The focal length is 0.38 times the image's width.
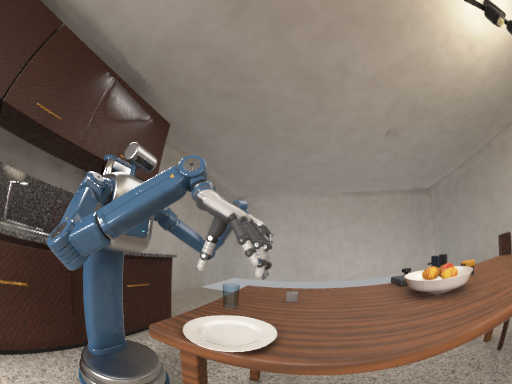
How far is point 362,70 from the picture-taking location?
181.7cm

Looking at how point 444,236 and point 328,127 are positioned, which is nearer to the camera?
point 328,127

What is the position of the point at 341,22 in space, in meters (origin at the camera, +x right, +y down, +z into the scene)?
(0.830, -1.646, 1.280)

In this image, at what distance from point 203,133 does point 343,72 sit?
8.324ft

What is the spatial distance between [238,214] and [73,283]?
5.364 ft

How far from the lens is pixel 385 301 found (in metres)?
0.692

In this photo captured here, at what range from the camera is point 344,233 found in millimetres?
6075

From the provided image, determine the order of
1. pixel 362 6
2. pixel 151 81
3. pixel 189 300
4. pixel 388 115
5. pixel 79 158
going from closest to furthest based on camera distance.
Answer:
pixel 362 6
pixel 79 158
pixel 151 81
pixel 388 115
pixel 189 300

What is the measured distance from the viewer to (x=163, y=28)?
137.4cm

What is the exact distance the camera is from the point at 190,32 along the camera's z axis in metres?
1.481

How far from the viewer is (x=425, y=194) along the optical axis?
548.3 centimetres

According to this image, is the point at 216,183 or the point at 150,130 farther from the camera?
the point at 216,183

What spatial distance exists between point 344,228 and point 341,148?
346.8 centimetres

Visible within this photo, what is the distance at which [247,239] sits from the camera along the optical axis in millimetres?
389

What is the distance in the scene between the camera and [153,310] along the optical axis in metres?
1.738

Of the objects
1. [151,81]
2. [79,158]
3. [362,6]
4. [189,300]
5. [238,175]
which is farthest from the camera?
[238,175]

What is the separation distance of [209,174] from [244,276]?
12.469ft

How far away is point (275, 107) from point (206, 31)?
149.2cm

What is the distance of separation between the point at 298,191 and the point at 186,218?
3.853 m

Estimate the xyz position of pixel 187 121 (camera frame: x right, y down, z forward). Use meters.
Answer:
(-1.154, -1.188, 3.039)

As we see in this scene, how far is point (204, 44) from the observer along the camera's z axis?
5.424ft

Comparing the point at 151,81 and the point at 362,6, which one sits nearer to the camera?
the point at 362,6

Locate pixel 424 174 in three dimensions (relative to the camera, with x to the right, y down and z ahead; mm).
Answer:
(5109, -531, 4420)
